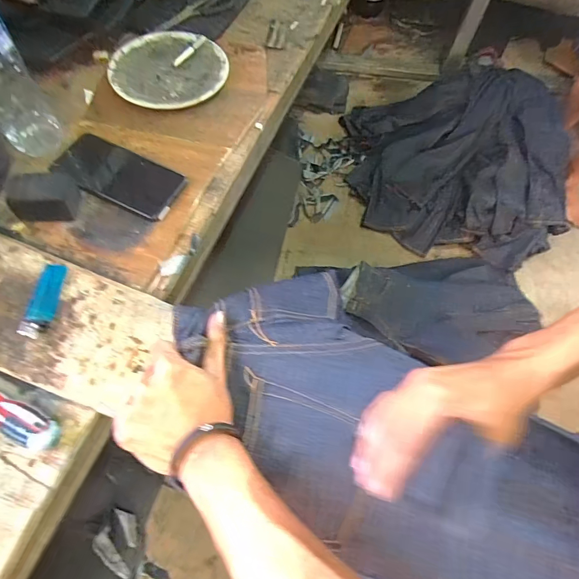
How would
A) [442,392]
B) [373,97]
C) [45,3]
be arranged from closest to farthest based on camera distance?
[442,392] < [45,3] < [373,97]

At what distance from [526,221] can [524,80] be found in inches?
26.59

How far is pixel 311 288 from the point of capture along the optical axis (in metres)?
0.495

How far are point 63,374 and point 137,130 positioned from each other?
1.145 feet

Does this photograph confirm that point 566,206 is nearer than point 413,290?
No

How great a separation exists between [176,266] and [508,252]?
1.401 metres

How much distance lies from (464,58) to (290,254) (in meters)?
1.295

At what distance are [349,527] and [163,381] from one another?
0.666ft

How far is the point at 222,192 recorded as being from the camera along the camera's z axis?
52.0cm

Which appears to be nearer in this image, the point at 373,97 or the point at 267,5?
the point at 267,5

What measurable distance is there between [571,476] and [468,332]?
0.947 metres

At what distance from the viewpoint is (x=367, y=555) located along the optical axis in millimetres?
333

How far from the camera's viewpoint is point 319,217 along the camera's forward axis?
1523mm

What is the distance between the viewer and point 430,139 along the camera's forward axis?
160.9cm

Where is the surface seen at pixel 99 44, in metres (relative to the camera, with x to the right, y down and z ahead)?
(-0.308, -0.399, 0.635)

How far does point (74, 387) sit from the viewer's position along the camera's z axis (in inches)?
15.02

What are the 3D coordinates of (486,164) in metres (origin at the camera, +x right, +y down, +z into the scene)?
(0.792, -0.503, 1.575)

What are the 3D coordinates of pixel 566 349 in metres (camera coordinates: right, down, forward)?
(0.217, 0.047, 0.306)

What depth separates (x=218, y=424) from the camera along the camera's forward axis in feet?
1.099

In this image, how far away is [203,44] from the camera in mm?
620

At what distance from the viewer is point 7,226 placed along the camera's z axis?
479mm

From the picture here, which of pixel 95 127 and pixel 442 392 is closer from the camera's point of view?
pixel 442 392

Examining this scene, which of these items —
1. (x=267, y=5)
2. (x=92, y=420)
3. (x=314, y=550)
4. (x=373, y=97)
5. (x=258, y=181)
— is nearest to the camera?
(x=314, y=550)
